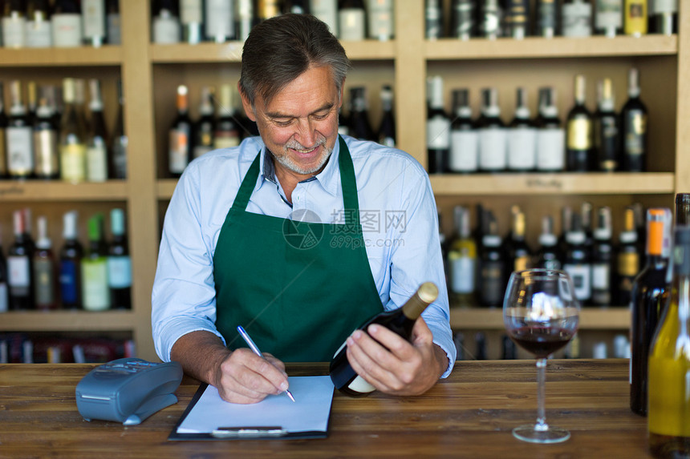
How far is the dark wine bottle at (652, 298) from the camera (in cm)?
72.5
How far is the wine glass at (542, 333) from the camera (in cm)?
69.3
